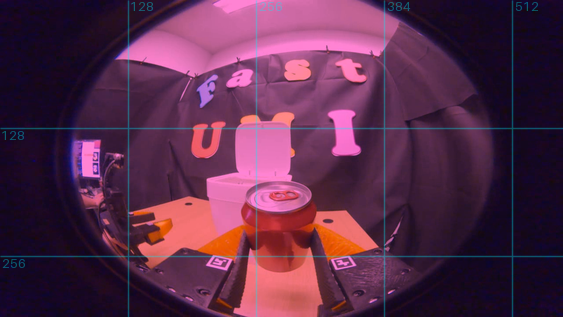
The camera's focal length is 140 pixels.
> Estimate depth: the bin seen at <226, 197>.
278 mm
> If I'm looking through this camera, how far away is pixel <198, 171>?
912 mm
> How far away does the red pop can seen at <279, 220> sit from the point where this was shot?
91 mm
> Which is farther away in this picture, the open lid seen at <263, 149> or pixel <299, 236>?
the open lid seen at <263, 149>
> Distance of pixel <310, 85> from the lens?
780 mm
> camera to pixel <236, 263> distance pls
65 mm
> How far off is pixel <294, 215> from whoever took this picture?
94 mm
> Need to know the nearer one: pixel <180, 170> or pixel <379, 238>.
pixel <379, 238>
